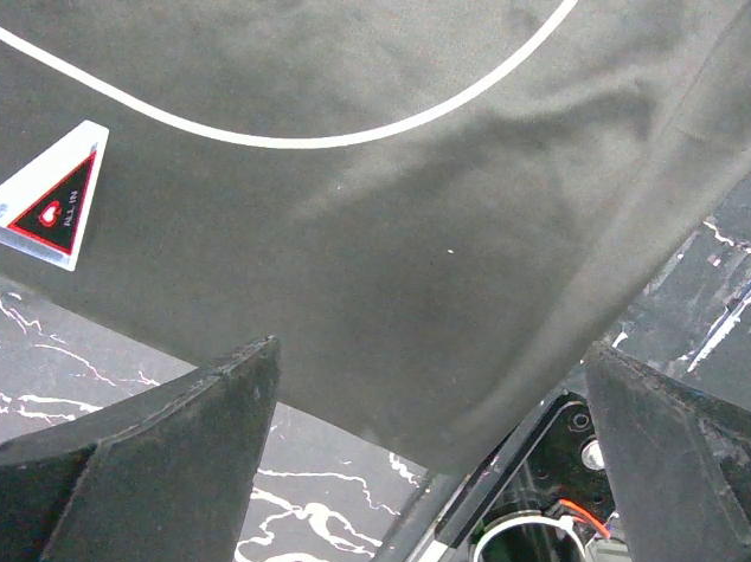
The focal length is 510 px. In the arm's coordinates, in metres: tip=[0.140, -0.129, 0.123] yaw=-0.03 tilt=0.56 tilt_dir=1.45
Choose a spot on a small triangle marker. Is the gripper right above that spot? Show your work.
Small triangle marker: at (31, 215)
Where the gripper would land: (420, 255)
Offset right in the picture ≈ -0.153 m
Offset up in the picture ≈ 0.028 m
Picture right, in the arm's axes = (cos(yaw), sin(yaw)) = (cos(-0.03), sin(-0.03)) = (1.000, -0.030)
Picture up, in the arm's axes = (-sin(yaw), cos(yaw)) = (0.030, 1.000)
Move = offset right * picture right + offset up * picture up = -0.153 * (1.000, -0.030) + 0.028 * (0.030, 1.000) = (-0.152, 0.033) m
Target = tip + move = (0.140, -0.129) + (-0.152, 0.033) = (-0.012, -0.096) m
Length of the move = sqrt((-0.152)^2 + 0.033^2) = 0.156 m
Lined up (within 0.02 m)? 0.156 >= 0.02, so no
